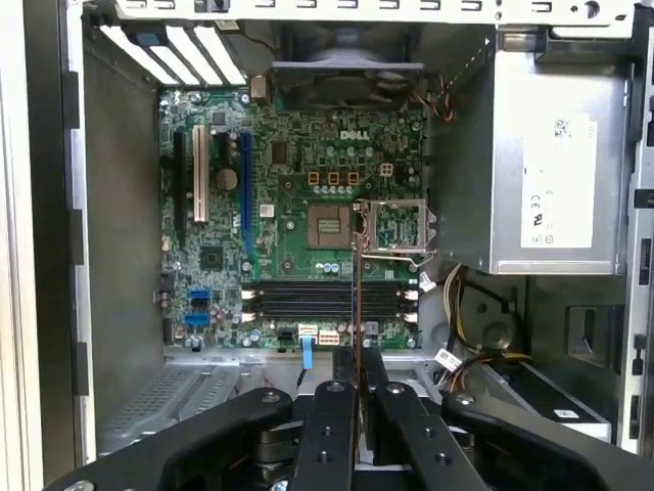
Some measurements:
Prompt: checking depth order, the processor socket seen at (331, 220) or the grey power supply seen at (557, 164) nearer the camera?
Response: The grey power supply

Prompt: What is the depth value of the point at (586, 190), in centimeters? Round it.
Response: 24 centimeters

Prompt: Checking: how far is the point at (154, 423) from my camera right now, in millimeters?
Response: 278 millimeters

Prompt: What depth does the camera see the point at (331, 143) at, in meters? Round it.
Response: 0.38 meters

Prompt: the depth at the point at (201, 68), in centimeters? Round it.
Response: 33 centimeters

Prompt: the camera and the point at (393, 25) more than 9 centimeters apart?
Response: Yes

